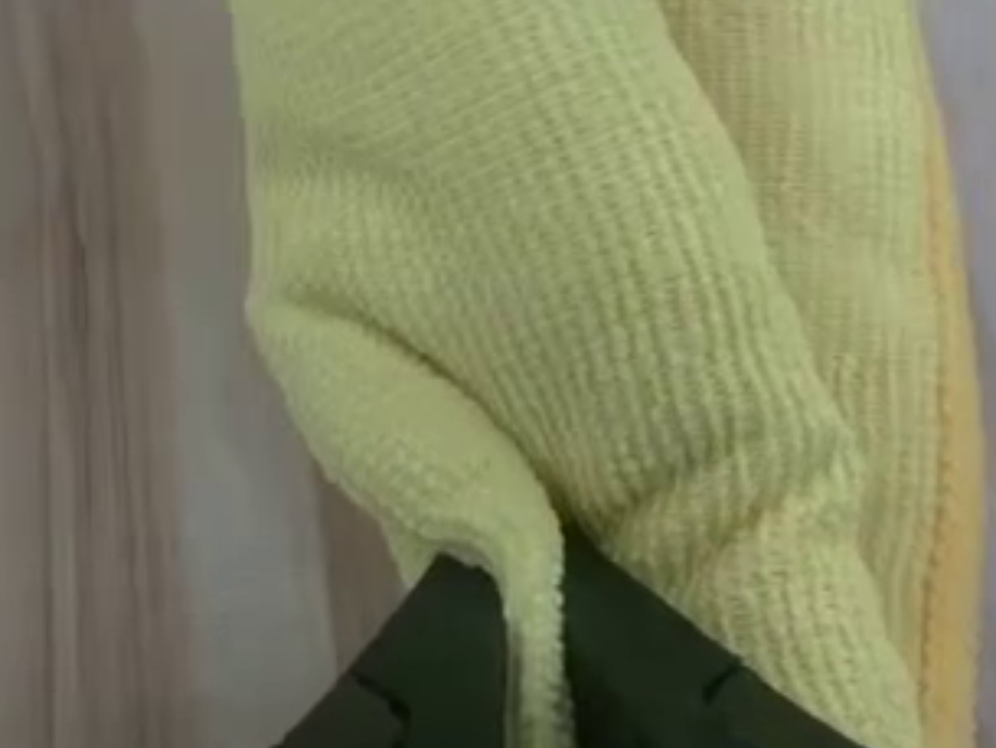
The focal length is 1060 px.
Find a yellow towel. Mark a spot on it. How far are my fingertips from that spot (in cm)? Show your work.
Where the fingertips would meet: pixel (495, 576), depth ≈ 10.9 cm
Yellow towel: pixel (609, 305), depth ≈ 9.6 cm
Ahead = object depth - fingertip depth = 9.6 - 10.9 = -1.3 cm
Right of the fingertips ≈ 0.9 cm
Down from the fingertips ≈ -2.7 cm
Total distance = sqrt(ahead^2 + right^2 + down^2) = sqrt((-1.3)^2 + 0.9^2 + (-2.7)^2) = 3.1 cm
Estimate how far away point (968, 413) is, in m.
0.113
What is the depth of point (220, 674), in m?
0.111
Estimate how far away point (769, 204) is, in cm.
11.0
